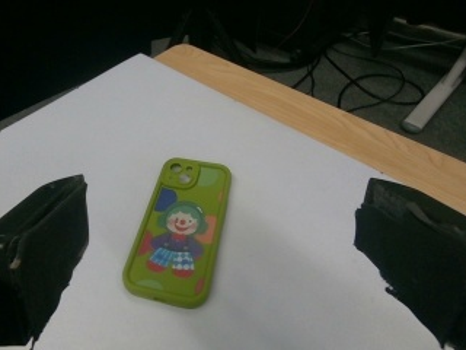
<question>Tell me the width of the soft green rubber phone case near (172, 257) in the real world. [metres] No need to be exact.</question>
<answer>Approximately 0.07 metres.</answer>
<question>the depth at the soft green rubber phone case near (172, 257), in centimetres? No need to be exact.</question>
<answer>Approximately 28 centimetres.</answer>
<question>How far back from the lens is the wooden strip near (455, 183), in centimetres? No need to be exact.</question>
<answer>Approximately 35 centimetres.</answer>
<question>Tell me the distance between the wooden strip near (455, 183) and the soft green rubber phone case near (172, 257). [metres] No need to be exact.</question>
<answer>Approximately 0.32 metres.</answer>
